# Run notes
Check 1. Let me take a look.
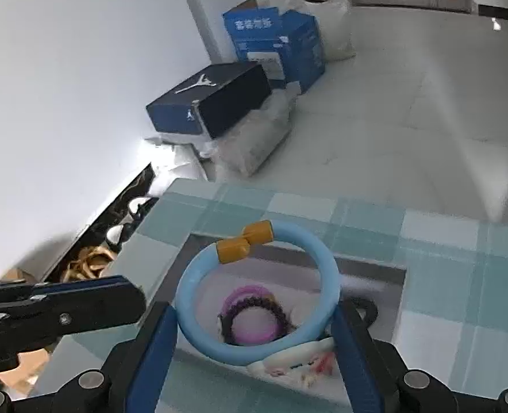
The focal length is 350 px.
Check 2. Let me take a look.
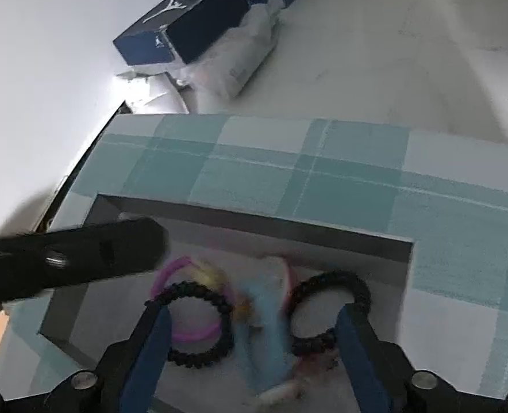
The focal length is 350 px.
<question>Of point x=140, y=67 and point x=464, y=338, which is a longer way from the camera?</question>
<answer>point x=140, y=67</answer>
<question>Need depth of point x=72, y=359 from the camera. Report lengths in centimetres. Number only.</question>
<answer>15.7</answer>
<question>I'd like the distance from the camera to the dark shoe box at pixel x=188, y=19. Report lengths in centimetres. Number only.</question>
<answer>84.6</answer>
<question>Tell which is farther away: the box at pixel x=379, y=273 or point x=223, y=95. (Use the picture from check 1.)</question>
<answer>point x=223, y=95</answer>
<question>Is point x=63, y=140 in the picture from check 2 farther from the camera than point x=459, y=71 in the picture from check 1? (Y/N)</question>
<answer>N</answer>
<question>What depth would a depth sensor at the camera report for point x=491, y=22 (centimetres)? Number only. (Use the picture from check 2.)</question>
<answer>80.4</answer>
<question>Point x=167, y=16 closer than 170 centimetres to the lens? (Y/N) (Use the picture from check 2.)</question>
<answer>Y</answer>
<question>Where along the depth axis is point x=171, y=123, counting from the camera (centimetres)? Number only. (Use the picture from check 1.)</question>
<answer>109.2</answer>
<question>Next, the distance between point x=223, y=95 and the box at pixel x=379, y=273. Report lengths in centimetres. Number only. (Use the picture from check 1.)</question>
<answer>91.2</answer>
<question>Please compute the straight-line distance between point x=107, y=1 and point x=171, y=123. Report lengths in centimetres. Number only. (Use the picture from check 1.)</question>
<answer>46.4</answer>
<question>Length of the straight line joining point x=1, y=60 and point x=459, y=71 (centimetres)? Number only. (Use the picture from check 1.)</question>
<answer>163.2</answer>
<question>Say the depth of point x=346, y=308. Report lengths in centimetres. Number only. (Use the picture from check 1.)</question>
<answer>11.0</answer>
